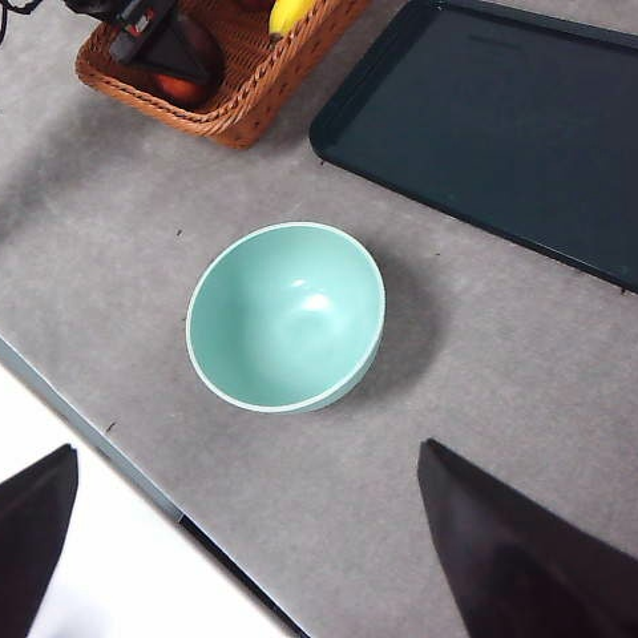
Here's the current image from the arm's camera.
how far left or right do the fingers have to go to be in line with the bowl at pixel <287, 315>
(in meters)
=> right 0.026
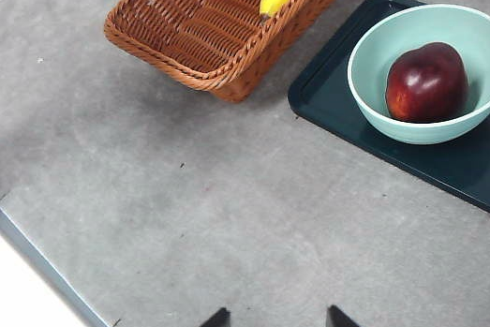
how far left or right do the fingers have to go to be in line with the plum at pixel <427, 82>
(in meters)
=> right 0.111
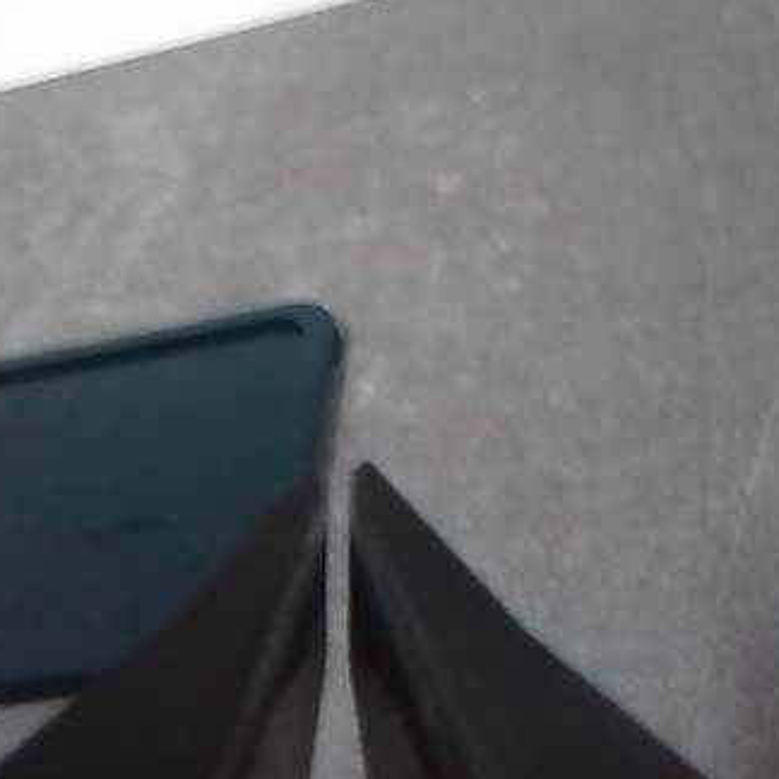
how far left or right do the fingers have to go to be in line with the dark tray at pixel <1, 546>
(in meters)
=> left 0.112
